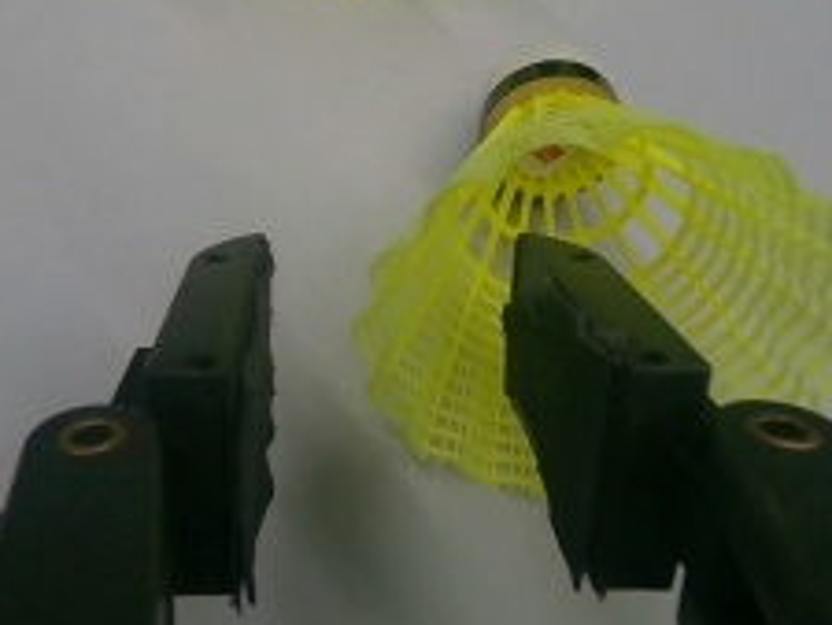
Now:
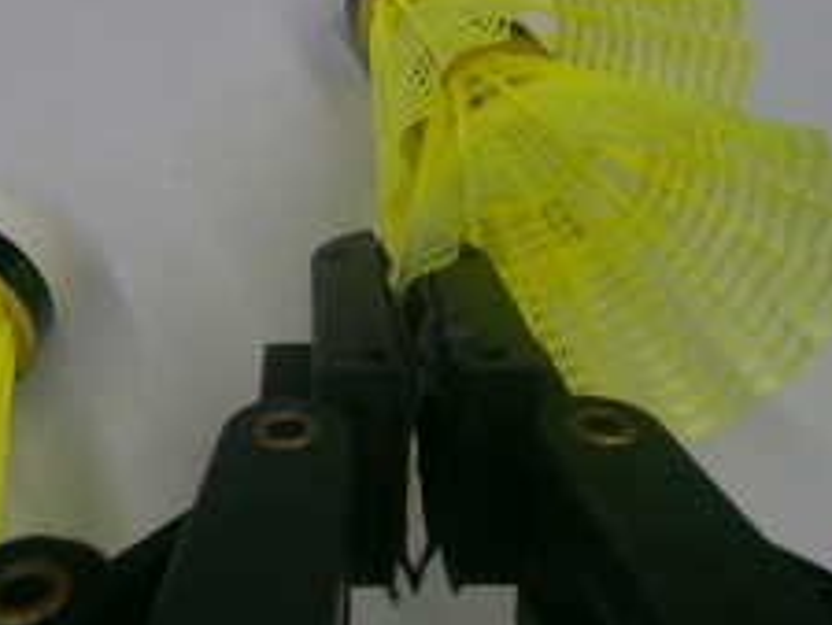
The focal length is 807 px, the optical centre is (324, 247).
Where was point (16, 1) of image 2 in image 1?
out of view
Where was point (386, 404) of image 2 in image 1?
on the gripper
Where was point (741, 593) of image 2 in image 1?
on the gripper
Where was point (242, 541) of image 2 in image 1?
on the gripper
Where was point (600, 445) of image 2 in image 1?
on the gripper
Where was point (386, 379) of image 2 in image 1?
on the gripper
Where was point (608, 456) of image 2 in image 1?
on the gripper
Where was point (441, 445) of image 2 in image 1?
on the gripper
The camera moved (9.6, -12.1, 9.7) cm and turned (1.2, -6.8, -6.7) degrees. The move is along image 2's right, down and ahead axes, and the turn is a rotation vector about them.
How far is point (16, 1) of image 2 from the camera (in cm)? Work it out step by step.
Same point in image 1: out of view, so can't triangulate
Depth ≈ 16.8 cm
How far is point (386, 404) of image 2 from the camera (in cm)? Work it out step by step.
Same point in image 1: it moves with the camera, so can't triangulate
Depth ≈ 7.3 cm
